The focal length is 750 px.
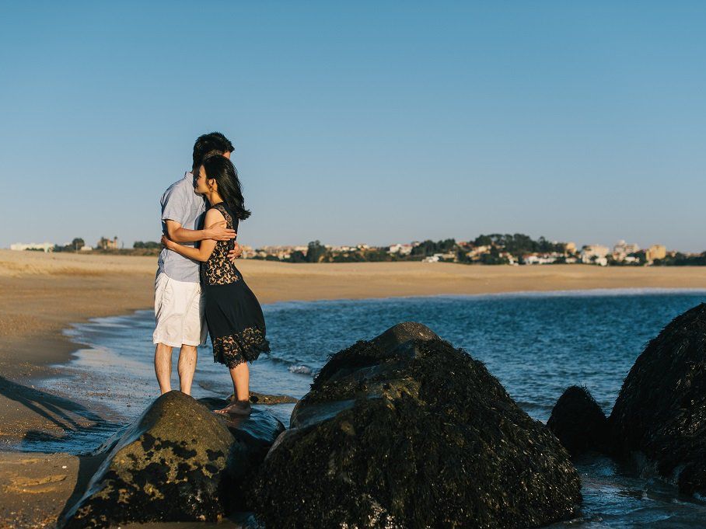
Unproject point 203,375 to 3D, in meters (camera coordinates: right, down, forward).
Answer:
(-2.07, 1.54, 10.33)

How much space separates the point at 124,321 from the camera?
19.3 metres

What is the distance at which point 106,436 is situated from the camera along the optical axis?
18.9 feet

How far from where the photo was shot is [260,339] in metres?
5.68

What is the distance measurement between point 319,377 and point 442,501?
224 centimetres

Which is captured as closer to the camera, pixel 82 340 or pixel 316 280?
pixel 82 340

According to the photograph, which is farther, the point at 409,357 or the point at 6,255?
the point at 6,255

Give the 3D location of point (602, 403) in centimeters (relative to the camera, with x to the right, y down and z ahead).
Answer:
(305, 170, 916)

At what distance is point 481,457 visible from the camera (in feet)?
13.7

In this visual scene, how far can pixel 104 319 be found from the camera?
19423 millimetres

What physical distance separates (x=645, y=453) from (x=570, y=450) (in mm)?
725

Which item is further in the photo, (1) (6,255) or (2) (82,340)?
(1) (6,255)

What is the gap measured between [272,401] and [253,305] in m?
2.72

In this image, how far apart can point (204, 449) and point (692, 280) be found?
2525 inches

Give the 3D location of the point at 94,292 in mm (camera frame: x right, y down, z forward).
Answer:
(-9996, 1084, 28779)

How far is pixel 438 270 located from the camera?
64.6 metres

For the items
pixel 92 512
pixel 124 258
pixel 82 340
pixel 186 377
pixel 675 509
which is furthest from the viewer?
pixel 124 258

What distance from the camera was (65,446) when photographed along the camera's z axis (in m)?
5.32

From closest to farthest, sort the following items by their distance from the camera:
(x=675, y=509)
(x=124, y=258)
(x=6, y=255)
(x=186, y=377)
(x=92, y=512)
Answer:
(x=92, y=512)
(x=675, y=509)
(x=186, y=377)
(x=6, y=255)
(x=124, y=258)

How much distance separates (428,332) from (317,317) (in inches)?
686

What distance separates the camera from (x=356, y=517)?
382 cm

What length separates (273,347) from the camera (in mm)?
15197

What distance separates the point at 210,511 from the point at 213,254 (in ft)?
6.54
